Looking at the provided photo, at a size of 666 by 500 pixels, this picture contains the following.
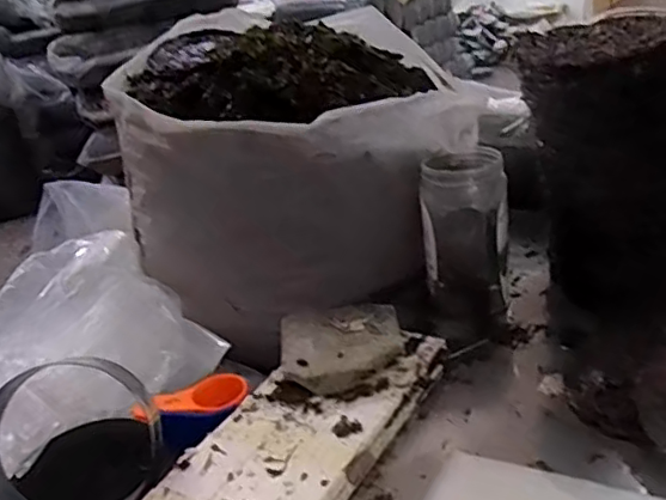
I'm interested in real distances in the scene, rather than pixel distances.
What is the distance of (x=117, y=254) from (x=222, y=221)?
20.7 centimetres

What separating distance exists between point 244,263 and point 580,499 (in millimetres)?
656

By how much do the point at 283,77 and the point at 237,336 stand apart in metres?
0.43

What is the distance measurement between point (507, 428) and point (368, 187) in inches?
16.04

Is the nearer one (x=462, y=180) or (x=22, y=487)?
(x=22, y=487)

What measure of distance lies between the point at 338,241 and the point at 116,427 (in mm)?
419

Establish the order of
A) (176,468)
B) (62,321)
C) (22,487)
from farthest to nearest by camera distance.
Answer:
(62,321)
(22,487)
(176,468)

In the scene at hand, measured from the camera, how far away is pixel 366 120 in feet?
3.15

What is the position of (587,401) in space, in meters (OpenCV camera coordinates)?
(0.276, 0.164, 0.745)

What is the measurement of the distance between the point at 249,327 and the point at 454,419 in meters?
0.46

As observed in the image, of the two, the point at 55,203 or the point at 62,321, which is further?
the point at 55,203

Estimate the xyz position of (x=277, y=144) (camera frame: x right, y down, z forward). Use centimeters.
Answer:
(-8.1, -15.5, 101.3)

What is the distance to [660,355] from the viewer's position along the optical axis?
0.77 metres

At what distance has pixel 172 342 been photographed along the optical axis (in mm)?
1137

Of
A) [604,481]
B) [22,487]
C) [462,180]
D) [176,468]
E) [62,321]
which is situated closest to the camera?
[604,481]

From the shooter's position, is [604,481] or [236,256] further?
[236,256]

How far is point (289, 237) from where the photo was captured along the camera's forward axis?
1086mm

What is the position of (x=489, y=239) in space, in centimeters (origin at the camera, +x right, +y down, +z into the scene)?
(21.3, -1.4, 93.5)

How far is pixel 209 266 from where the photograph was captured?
1.18 metres

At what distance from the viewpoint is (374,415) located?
0.78 meters

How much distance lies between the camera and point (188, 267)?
3.950 feet

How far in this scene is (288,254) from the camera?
1102 mm

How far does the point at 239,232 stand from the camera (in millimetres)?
1126
